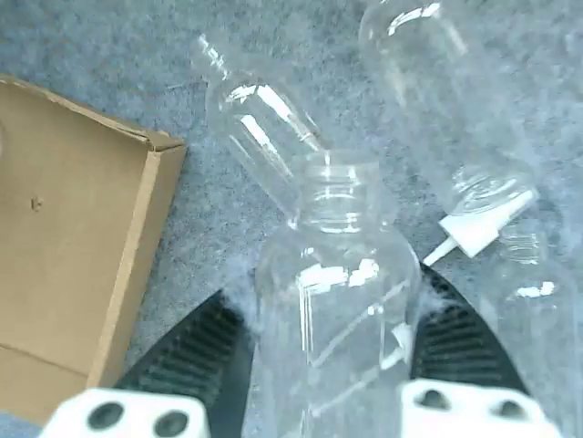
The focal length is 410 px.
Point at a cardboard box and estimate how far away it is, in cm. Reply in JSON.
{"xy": [87, 178], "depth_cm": 20.5}
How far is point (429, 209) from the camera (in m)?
0.208
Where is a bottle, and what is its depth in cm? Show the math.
Location: (322, 337)
Edges: (258, 293), (411, 293)
Apparent span = 411 - 258 = 153 px
Actual span: about 4.2 cm
Distance from the camera = focal length * actual span / apparent span = 410 * 4.2 / 153 = 11.3 cm
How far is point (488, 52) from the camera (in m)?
0.189
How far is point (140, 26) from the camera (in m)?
0.187
